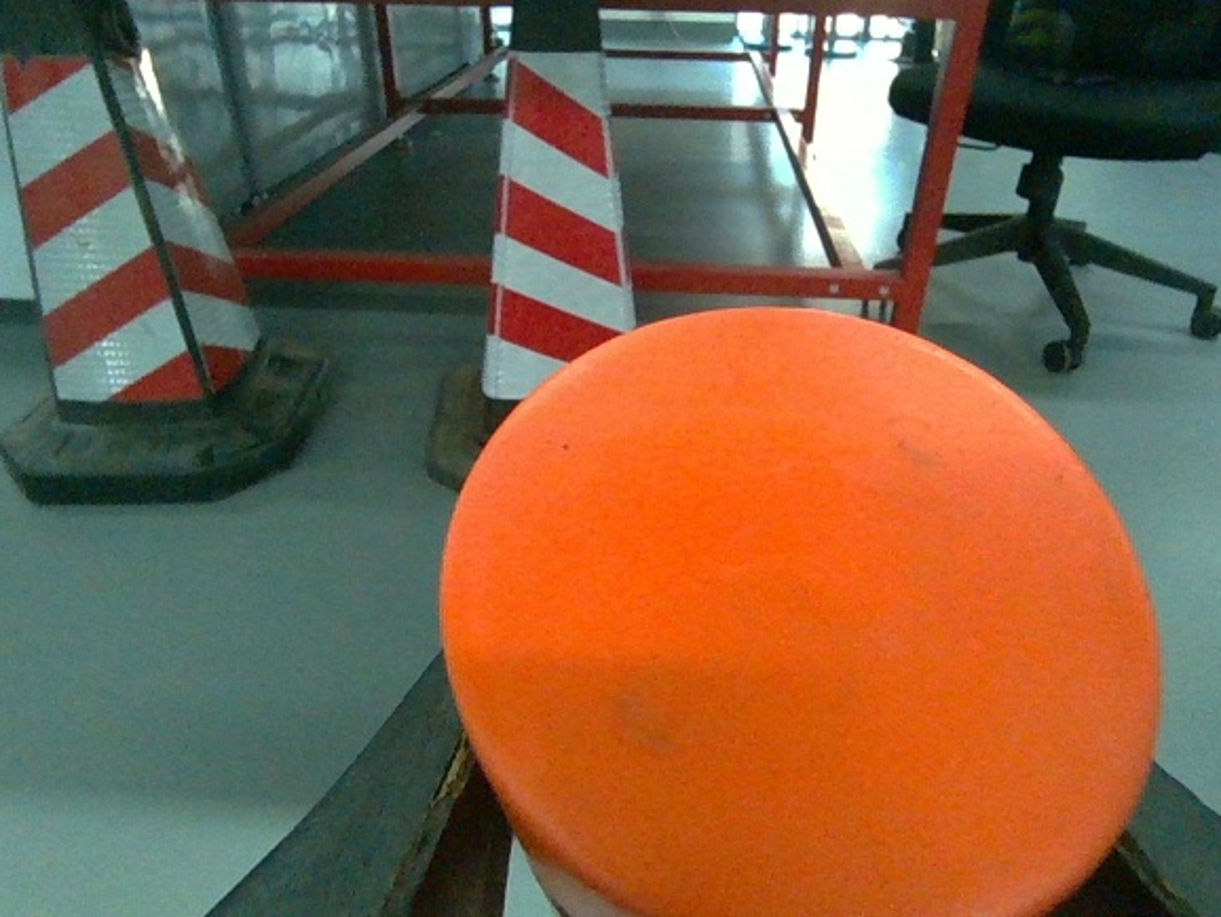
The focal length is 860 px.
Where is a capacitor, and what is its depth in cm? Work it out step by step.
Location: (801, 603)
Opposite edges: (442, 611), (1154, 611)
Span in pixels = 1154 - 442 = 712 px
Actual span ≈ 5.3 cm
Distance = focal length * actual span / span in pixels = 860 * 5.3 / 712 = 6.4 cm
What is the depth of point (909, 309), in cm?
141.0
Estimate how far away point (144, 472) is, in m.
1.040
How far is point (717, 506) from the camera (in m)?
0.062
